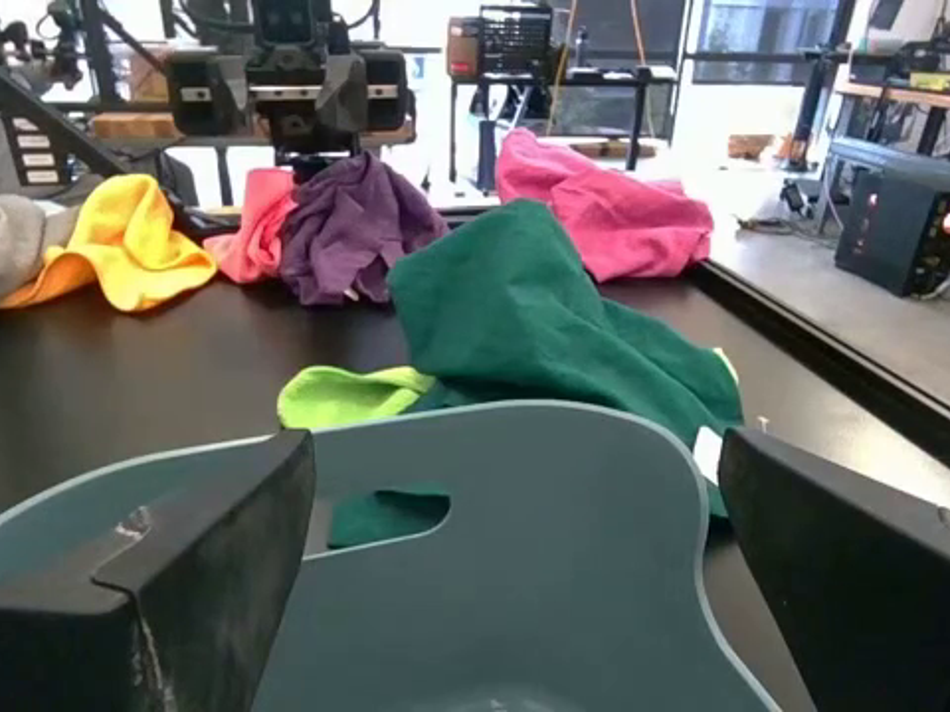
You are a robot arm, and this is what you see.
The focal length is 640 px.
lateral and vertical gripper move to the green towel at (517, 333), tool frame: 1.1 centimetres to the right and 5.1 centimetres down.
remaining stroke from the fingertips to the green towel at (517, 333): 22.6 centimetres.
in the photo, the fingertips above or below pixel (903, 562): Above.
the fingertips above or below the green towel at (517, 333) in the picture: Below.
